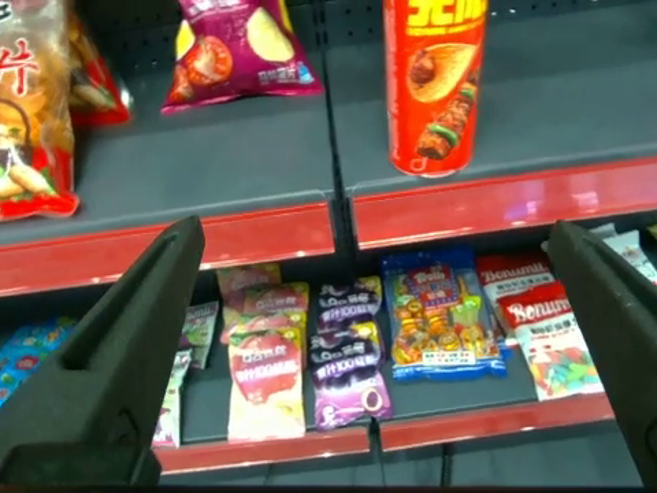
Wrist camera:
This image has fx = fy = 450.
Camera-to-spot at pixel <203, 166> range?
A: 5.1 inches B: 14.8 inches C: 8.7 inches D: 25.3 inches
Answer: B
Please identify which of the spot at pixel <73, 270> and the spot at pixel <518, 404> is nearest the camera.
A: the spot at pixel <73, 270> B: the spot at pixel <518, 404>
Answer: A
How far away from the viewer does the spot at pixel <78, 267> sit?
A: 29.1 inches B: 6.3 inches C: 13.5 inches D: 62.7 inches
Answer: C
